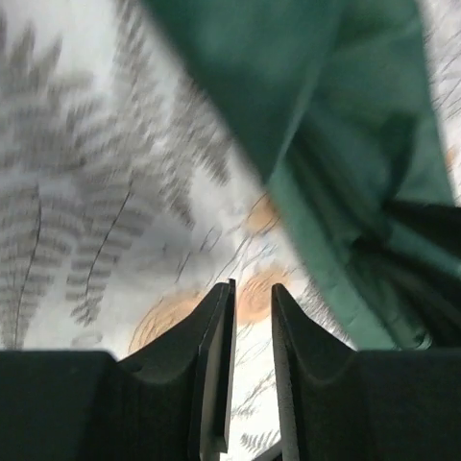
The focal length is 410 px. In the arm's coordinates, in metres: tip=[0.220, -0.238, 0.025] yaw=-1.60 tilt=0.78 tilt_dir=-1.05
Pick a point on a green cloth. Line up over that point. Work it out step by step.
Green cloth: at (306, 67)
Going straight down, the gripper lands at: (225, 269)
Error right in the picture ~ 0.034 m
Error up in the picture ~ 0.071 m
Picture right, in the arm's axes = (cos(yaw), sin(yaw)) = (cos(-1.60), sin(-1.60)) = (-0.029, -1.000)
Picture up, in the arm's axes = (-sin(yaw), cos(yaw)) = (1.000, -0.029)
Move = error right * picture right + error up * picture up = 0.034 * (-0.029, -1.000) + 0.071 * (1.000, -0.029) = (0.070, -0.036) m
Target = tip + move = (0.220, -0.238) + (0.070, -0.036) = (0.290, -0.274) m
Distance to move = sqrt(0.070**2 + (-0.036)**2) = 0.079 m
Lined up already (within 0.02 m)? 0.079 >= 0.02, so no
